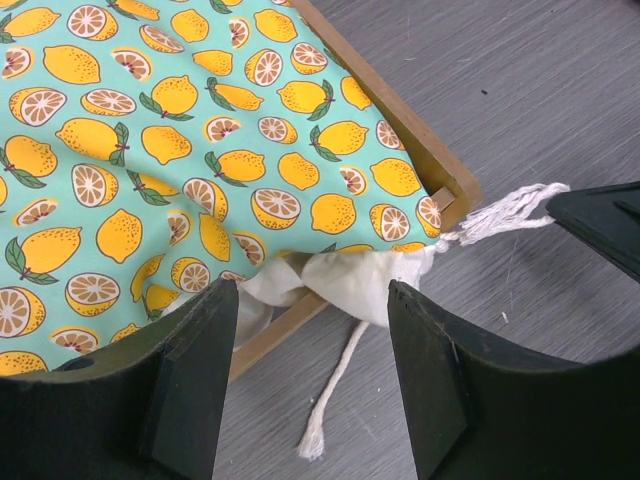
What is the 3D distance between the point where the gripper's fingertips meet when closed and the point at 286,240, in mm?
29

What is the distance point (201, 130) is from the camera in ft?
0.568

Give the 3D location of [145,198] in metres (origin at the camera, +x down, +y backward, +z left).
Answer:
(-0.019, -0.169, 0.076)

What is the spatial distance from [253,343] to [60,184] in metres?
0.111

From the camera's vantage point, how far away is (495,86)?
0.339 m

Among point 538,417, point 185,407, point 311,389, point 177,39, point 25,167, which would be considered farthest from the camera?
point 311,389

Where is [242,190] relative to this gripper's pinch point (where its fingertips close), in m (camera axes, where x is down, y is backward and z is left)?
(-0.040, -0.013, 0.029)

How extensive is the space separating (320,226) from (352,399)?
0.168 m

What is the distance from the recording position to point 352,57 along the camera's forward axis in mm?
220

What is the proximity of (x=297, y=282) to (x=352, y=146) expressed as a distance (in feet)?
0.239

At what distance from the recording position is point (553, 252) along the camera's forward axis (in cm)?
30.8

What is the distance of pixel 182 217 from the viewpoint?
17.3 cm

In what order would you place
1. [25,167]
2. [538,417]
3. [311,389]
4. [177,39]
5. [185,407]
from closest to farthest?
[538,417] < [185,407] < [25,167] < [177,39] < [311,389]

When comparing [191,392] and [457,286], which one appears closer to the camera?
[191,392]

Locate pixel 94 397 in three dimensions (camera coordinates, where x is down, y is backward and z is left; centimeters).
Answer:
(2.1, -5.3, 3.1)

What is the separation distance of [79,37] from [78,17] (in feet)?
0.036

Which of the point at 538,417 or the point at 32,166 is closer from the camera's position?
the point at 538,417

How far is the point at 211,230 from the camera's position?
177 mm

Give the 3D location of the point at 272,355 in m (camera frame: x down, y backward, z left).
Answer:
(0.084, -0.290, 0.036)

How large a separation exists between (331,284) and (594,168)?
0.270 meters

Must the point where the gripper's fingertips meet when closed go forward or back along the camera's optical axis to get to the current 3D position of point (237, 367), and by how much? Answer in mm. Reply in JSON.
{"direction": "forward", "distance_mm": 46}

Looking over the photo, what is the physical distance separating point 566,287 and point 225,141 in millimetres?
277

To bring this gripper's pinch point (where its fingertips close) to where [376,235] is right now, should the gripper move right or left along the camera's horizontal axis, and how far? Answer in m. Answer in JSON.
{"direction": "right", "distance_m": 0.028}

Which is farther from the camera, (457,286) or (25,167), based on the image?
(457,286)

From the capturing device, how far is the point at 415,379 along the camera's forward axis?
11.1cm

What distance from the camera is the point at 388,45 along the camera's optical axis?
1.142 feet

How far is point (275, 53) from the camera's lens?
0.207 m
